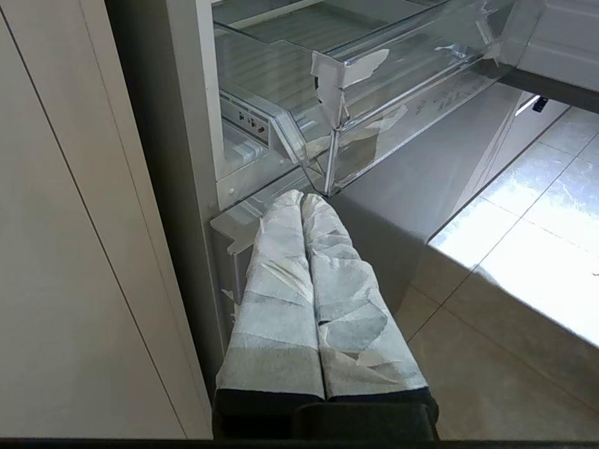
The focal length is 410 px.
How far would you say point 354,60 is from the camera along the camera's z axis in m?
0.378

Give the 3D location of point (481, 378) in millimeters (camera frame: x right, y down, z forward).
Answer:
(505, 431, 1167)

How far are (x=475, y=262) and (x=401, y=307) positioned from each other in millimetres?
367

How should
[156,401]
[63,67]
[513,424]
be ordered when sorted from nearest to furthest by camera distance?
[63,67], [156,401], [513,424]

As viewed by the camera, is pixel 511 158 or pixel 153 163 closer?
pixel 153 163

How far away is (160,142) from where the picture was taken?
444 millimetres

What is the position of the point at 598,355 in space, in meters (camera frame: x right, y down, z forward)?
(0.880, 0.387, 1.265)

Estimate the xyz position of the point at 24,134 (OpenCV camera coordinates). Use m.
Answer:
(-0.227, -0.075, 0.316)

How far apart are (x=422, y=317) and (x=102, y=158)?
111.7 centimetres

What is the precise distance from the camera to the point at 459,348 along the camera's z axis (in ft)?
4.004

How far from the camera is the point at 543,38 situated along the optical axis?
2.043ft

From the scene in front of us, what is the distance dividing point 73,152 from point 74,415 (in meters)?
0.395

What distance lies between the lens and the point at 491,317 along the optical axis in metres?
1.310

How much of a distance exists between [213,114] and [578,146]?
208.8 cm

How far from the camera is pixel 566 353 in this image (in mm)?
1255

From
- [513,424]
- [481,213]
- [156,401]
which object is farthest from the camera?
[481,213]

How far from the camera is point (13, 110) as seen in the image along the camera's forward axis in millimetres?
302

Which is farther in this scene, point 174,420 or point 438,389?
point 438,389

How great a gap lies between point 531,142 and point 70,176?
2025mm

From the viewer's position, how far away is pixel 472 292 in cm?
136.7

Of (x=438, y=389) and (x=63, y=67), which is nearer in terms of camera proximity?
(x=63, y=67)

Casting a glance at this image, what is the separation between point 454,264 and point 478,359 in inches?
13.30

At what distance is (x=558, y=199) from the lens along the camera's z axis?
5.633 ft
